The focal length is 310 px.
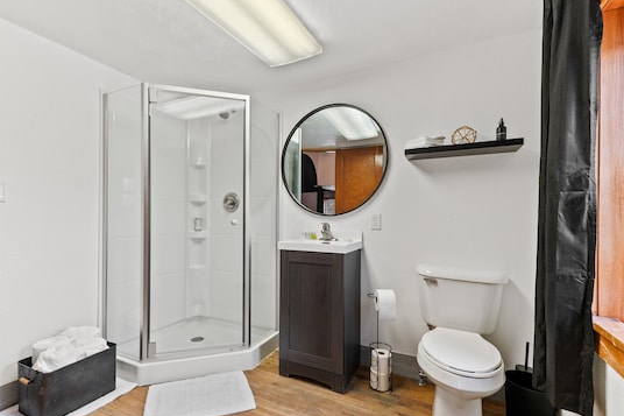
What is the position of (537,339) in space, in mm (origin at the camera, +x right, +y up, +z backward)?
(935, -555, -1350)

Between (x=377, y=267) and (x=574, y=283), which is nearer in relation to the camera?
(x=574, y=283)

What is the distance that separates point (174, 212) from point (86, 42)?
1336 mm

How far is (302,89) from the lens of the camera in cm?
268

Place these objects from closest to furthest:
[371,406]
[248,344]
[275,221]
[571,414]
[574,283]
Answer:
[574,283] → [571,414] → [371,406] → [248,344] → [275,221]

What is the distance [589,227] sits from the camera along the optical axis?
3.94 feet

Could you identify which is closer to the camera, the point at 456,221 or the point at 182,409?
the point at 182,409

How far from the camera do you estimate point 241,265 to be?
8.07ft

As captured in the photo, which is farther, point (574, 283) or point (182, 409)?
point (182, 409)

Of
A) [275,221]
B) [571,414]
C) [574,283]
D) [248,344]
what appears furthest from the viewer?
[275,221]

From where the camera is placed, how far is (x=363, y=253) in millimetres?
2430

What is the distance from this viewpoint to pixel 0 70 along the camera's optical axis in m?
1.69

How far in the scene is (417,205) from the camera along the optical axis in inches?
89.9

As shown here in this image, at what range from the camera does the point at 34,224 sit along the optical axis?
5.96 feet

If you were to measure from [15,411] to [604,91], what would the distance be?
10.8ft

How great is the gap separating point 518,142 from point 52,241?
2963 millimetres

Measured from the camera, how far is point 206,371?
207 centimetres

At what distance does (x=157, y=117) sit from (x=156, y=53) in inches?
17.0

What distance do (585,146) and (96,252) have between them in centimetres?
284

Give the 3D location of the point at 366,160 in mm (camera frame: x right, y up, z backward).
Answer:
(406, 363, -2445)

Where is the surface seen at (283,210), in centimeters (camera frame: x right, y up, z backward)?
(-27, -3, -274)

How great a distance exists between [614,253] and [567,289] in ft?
0.84

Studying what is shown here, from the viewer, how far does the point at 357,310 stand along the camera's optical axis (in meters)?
2.31
